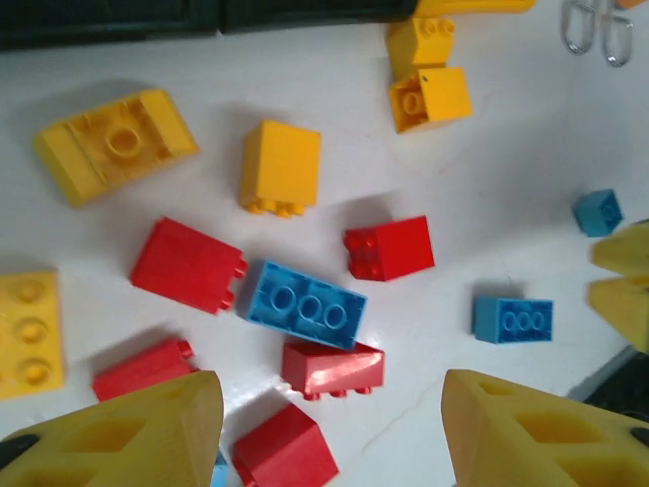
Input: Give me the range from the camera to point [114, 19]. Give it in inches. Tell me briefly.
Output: From where the picture was taken, point [114, 19] is about 6.2 in away.
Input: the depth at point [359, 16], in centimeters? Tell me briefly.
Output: The camera sees point [359, 16] at a depth of 22.1 cm.
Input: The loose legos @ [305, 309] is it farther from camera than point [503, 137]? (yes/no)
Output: No.
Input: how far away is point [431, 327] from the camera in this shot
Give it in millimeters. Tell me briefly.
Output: The distance between the lens and point [431, 327] is 276 mm.
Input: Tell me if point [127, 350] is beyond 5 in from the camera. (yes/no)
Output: Yes.
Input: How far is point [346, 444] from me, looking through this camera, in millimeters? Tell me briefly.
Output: The range from the camera to point [346, 444] is 243 mm.
